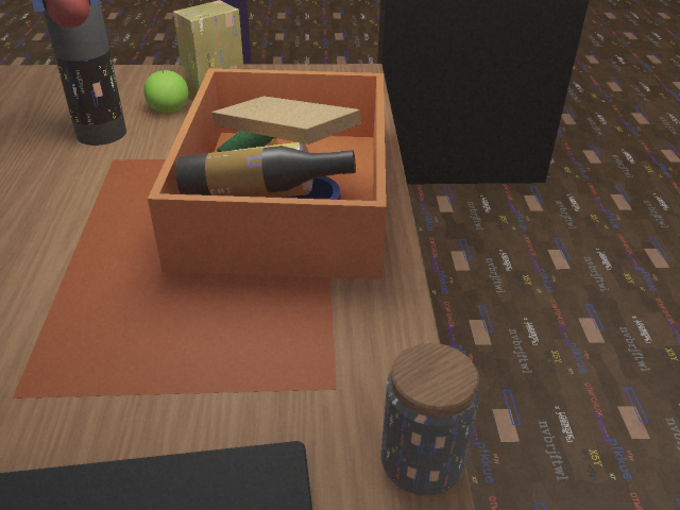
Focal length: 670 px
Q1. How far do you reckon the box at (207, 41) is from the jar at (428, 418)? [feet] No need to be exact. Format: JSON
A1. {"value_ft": 3}

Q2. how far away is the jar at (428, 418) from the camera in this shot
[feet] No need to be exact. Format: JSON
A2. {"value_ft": 2}

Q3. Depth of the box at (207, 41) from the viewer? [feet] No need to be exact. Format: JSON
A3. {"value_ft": 4}

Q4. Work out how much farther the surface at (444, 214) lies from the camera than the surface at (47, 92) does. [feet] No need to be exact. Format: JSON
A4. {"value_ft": 3}

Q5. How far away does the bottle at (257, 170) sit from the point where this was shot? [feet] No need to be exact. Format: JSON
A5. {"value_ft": 3}

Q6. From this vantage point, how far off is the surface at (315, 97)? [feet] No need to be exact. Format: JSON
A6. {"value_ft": 4}

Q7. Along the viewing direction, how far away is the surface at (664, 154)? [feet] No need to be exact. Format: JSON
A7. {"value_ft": 8}

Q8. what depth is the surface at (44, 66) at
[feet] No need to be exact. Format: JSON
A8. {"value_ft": 5}

